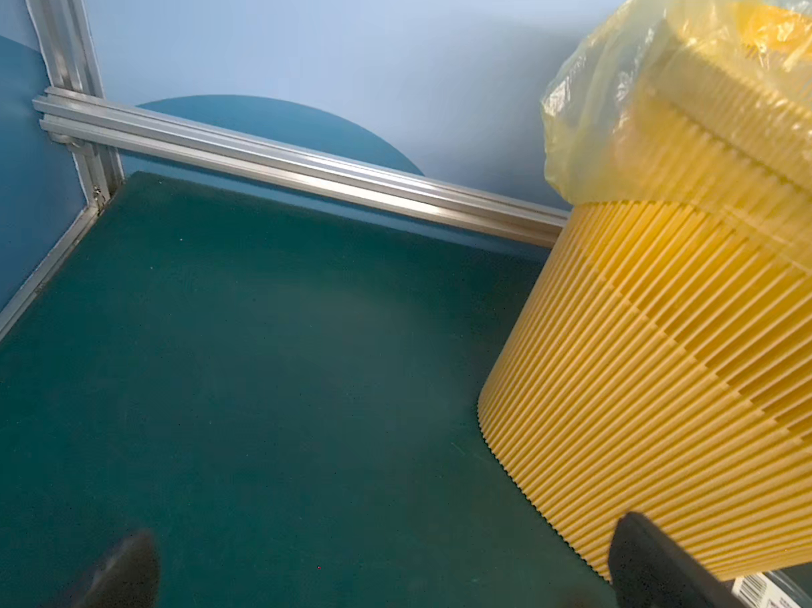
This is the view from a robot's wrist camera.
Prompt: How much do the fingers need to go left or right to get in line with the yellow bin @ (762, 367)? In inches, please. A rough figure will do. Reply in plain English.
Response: Measured left/right from the fingertips, the yellow bin @ (762, 367) sits 7 in to the right.

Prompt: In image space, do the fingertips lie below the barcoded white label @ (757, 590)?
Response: No.

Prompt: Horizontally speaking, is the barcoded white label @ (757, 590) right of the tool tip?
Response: Yes

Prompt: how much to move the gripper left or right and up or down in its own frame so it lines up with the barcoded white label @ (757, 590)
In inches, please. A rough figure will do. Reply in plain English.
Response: To line the gripper up with the barcoded white label @ (757, 590) in its own frame, it should move 11 in to the right and 9 in down.

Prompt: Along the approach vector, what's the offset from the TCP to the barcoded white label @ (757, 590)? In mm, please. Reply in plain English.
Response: Only counting the approach direction, the barcoded white label @ (757, 590) is forward of the fingertip plane by 125 mm.

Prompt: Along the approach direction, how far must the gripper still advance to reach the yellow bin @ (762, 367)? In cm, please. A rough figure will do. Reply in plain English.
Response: Ignoring sideways offset, the yellow bin @ (762, 367) is ahead of the fingertips along the gripper's axis by 10 cm.

